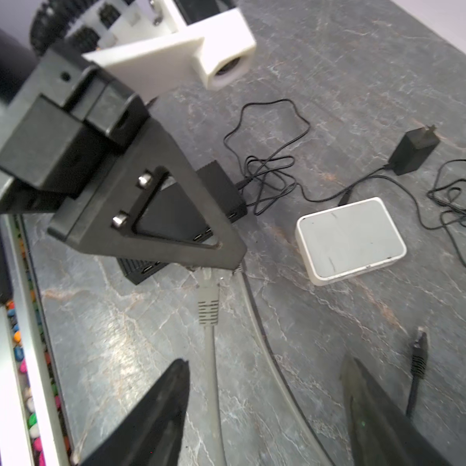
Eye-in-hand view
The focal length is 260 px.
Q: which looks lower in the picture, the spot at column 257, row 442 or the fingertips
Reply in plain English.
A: In the picture, the spot at column 257, row 442 appears lower than the fingertips.
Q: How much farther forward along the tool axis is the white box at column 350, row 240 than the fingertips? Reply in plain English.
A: Along where the gripper points, the separation between its tips and the white box at column 350, row 240 is 17.6 centimeters.
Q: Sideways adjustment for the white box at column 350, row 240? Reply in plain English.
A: Seen from the wrist camera, the white box at column 350, row 240 is offset from the fingertips by 9.3 centimeters to the right.
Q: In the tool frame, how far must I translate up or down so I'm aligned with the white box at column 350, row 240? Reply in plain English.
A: The gripper's vertical error to the white box at column 350, row 240, expressed in its own frame, is 5.1 centimeters down.
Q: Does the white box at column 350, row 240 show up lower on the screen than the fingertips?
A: No.
